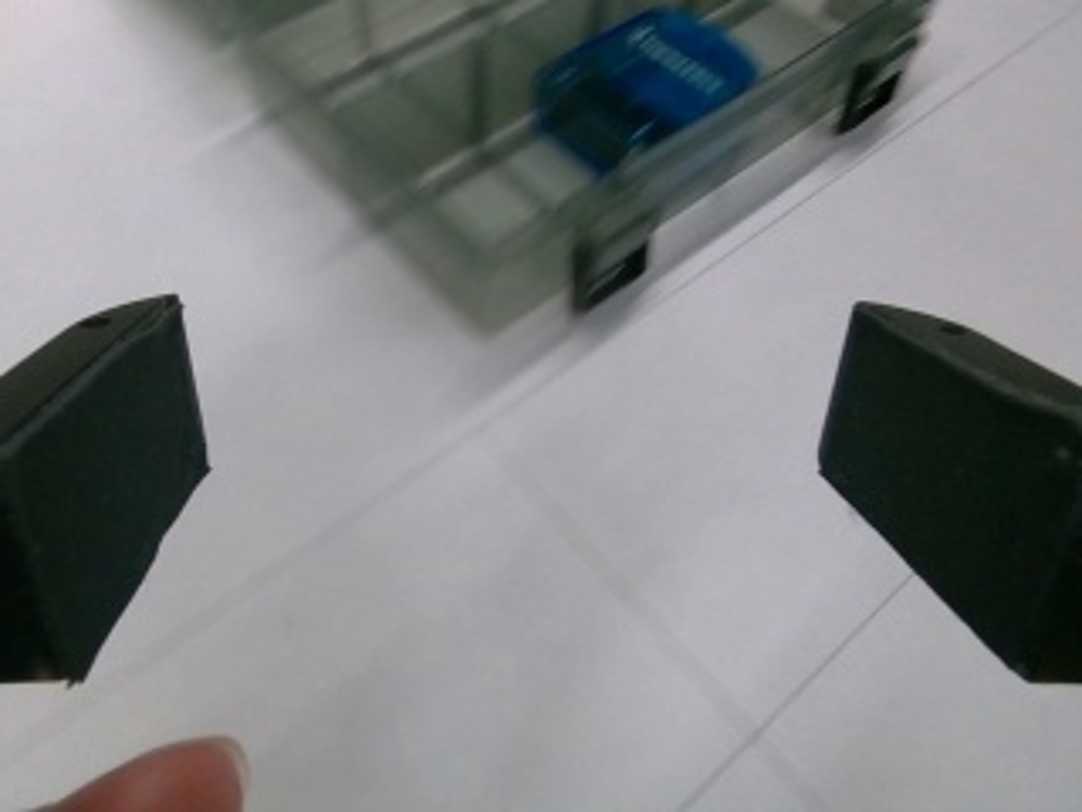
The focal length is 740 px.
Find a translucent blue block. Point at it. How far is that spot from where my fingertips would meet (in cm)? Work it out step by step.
Where the fingertips would meet: pixel (495, 374), depth: about 10.8 cm
Translucent blue block: pixel (661, 69), depth: about 22.8 cm
Forward = object depth - fingertip depth = 22.8 - 10.8 = 12.0 cm
Right of the fingertips: about 5.7 cm
Down from the fingertips: about -10.1 cm
Straight-line distance = sqrt(forward^2 + right^2 + down^2) = sqrt(12.0^2 + 5.7^2 + (-10.1)^2) = 16.7 cm
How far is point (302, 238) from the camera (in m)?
0.224
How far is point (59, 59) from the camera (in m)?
0.270
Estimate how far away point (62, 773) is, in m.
0.150
